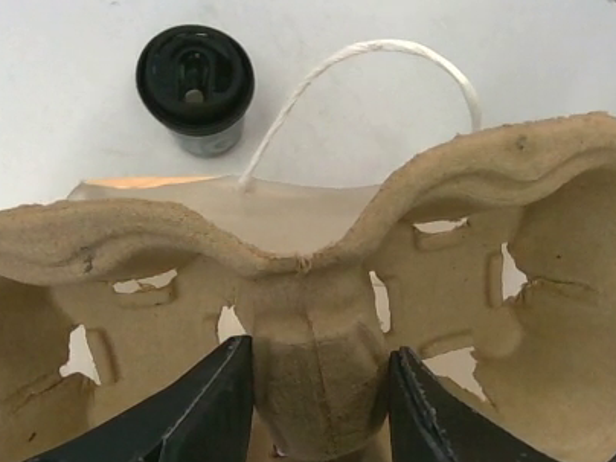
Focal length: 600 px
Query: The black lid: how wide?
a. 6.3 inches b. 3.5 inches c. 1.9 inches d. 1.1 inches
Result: b
